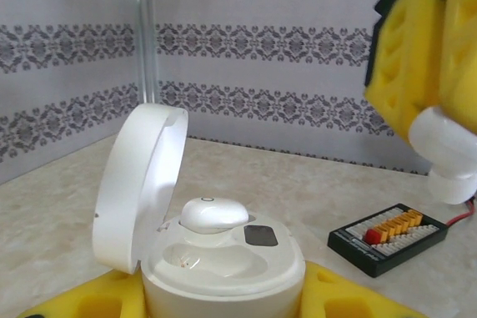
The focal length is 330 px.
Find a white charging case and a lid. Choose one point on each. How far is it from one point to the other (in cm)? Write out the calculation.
White charging case: at (223, 289), depth ≈ 6.4 cm
Lid: at (140, 174), depth ≈ 6.1 cm
Gap in the image plane ≈ 2.7 cm
Depth gap = 6.4 − 6.1 = 0.3 cm
Distance = √(gap in the image plane² + depth gap²) = √(2.7² + 0.3²) = 2.7 cm
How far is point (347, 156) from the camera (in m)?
0.711
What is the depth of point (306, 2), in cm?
63.3
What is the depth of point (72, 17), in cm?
60.5
